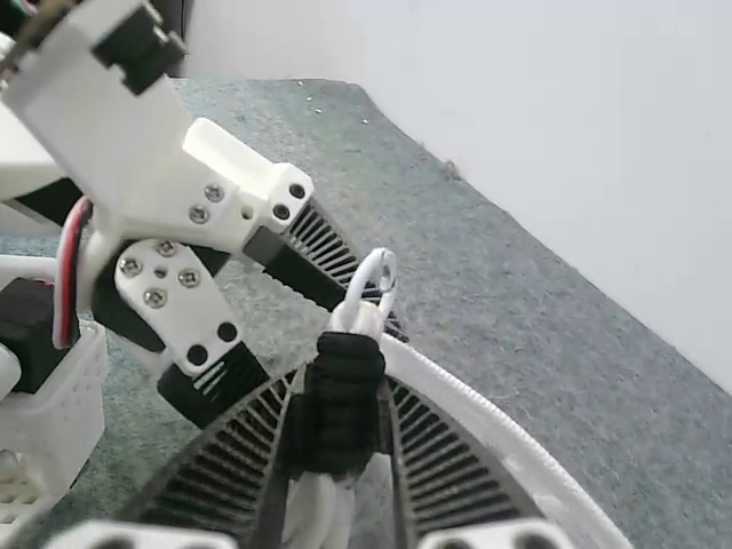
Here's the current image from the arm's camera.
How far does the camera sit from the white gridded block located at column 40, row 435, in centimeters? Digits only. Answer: 20.2
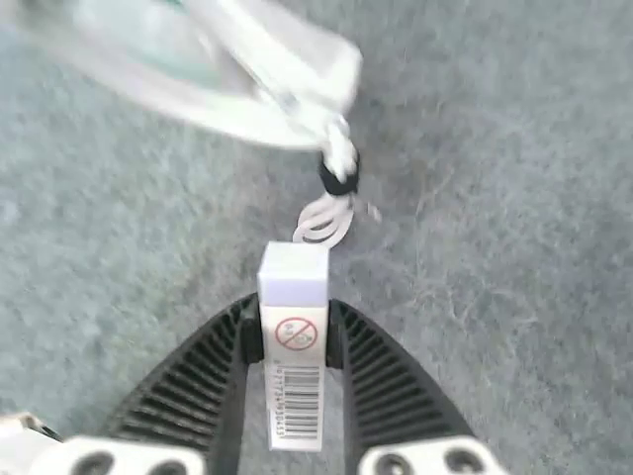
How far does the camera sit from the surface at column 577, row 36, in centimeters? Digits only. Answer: 35.4
